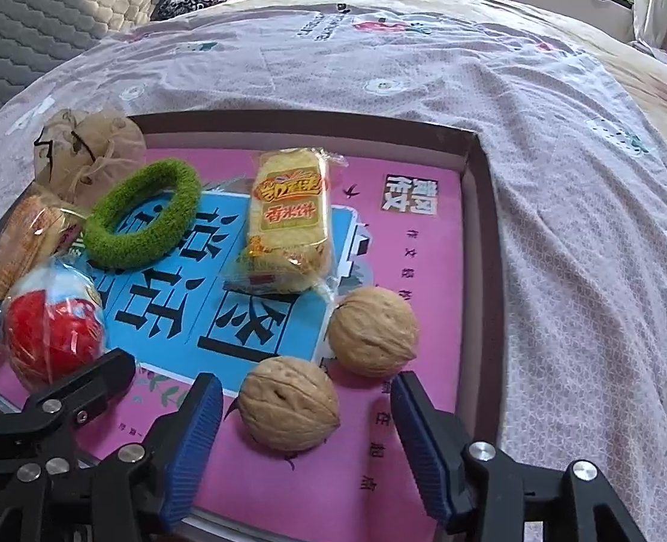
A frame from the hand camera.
The z-distance from the camera to pixel (x=127, y=440) is 123 mm.
The z-distance from the camera to the lilac flower-print sheet at (x=583, y=154) is 236 mm.
The z-distance from the camera to pixel (x=153, y=256) is 176 mm.
The z-distance from the camera to pixel (x=280, y=134) is 232 mm.
The z-distance from the camera to pixel (x=334, y=375) is 142 mm.
The z-distance from the camera to pixel (x=371, y=375) is 132 mm.
